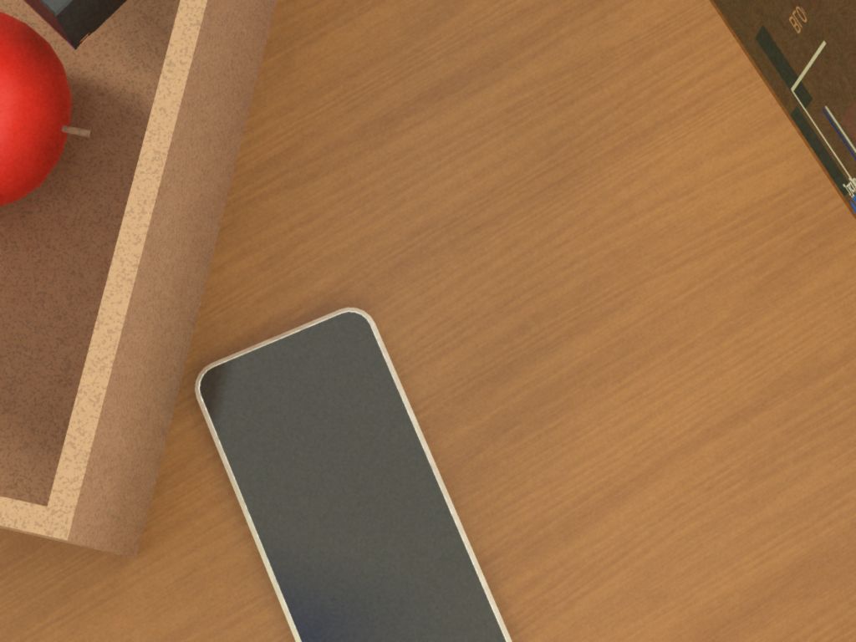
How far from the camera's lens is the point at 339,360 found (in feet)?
1.991

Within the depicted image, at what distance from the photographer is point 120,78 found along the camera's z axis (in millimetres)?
632

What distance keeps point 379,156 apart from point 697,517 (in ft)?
0.589

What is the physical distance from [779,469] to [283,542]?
7.21 inches

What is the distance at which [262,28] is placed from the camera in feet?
2.047

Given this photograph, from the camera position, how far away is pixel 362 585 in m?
0.592

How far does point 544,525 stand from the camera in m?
0.604

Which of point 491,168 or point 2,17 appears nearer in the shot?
point 2,17

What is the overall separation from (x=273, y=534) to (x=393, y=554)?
4.4cm

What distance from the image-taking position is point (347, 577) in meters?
0.592

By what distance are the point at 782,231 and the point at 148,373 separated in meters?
0.244

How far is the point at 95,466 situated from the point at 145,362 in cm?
5.2

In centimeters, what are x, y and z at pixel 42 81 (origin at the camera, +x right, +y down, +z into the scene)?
(-13.4, -8.3, 57.4)

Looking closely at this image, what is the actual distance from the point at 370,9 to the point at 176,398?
0.550 feet

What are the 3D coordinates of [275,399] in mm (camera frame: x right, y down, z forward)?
(-56, 29, 604)

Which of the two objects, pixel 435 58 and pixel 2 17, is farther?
pixel 435 58

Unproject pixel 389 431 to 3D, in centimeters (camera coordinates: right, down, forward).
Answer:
(-1.4, 4.0, 60.2)

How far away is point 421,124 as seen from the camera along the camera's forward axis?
0.632 metres

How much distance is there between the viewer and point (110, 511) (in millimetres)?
537

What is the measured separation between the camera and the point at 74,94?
24.83 inches
